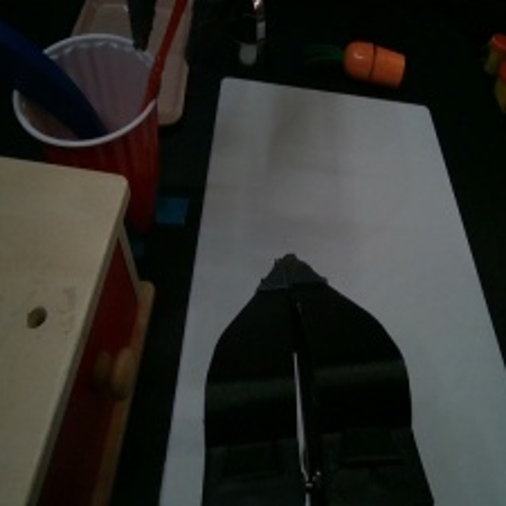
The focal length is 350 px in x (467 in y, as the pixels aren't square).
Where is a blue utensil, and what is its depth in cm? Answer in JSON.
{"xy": [30, 70], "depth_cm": 21.2}
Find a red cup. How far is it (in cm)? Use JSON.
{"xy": [109, 68], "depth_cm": 27.1}
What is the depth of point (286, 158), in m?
0.363
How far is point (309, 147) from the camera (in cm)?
37.4
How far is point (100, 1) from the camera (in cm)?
44.5
